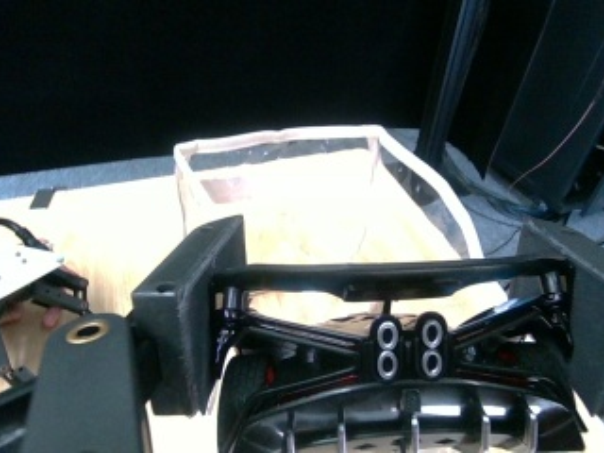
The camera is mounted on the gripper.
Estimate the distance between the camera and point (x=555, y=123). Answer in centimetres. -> Around 137.6cm.
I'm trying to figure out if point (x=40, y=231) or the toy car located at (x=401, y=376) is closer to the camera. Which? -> The toy car located at (x=401, y=376) is in front.
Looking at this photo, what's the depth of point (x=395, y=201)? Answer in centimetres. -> Approximately 62.9cm.
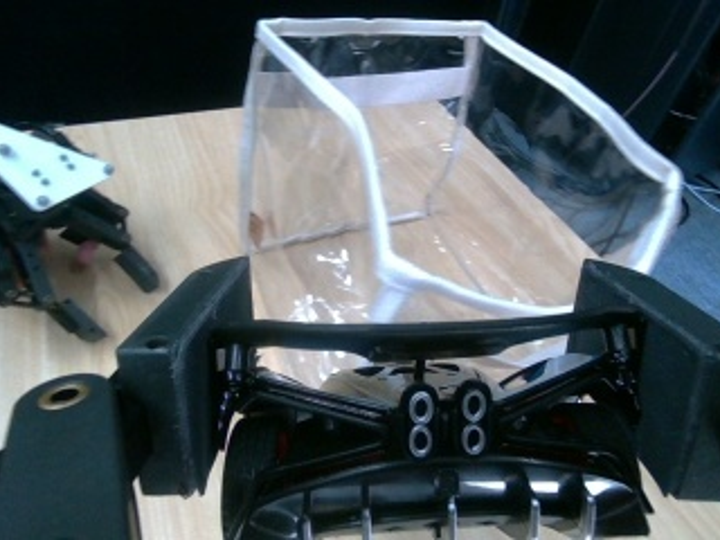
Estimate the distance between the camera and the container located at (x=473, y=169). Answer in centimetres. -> Around 60.7cm.
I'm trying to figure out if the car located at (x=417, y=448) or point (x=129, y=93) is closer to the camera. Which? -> The car located at (x=417, y=448) is in front.
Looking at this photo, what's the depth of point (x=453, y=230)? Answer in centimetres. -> Approximately 51.9cm.
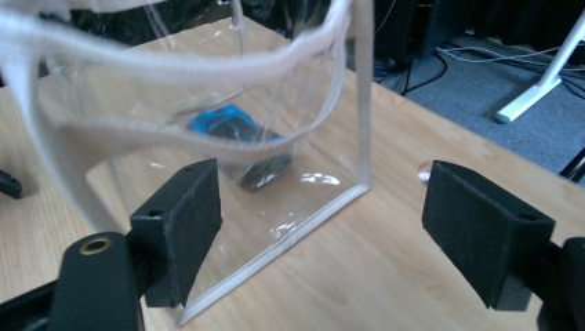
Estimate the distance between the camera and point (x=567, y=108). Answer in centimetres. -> Around 132.4cm.
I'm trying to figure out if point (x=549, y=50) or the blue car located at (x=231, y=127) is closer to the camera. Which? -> The blue car located at (x=231, y=127) is in front.
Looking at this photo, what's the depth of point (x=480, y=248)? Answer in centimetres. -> Approximately 7.5cm.
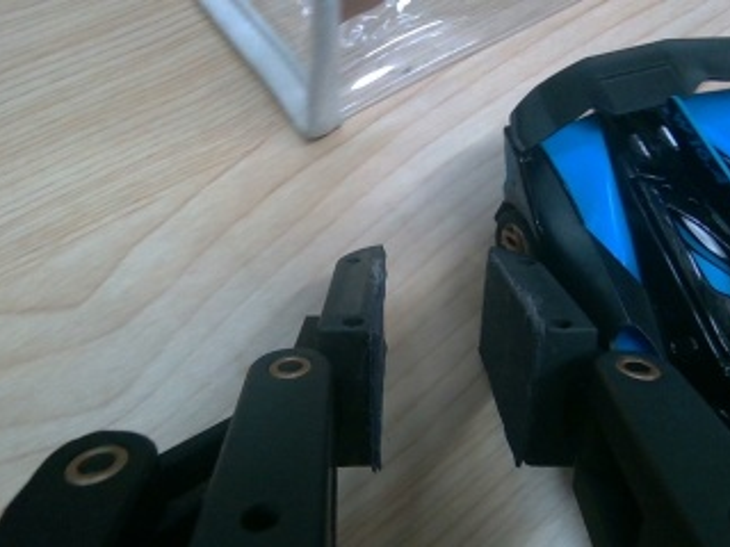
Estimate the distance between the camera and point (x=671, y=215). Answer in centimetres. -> Around 8.1cm.
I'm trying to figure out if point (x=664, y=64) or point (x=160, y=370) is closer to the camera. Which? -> Point (x=664, y=64) is in front.
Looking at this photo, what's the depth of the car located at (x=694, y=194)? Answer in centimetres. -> Approximately 8.1cm.
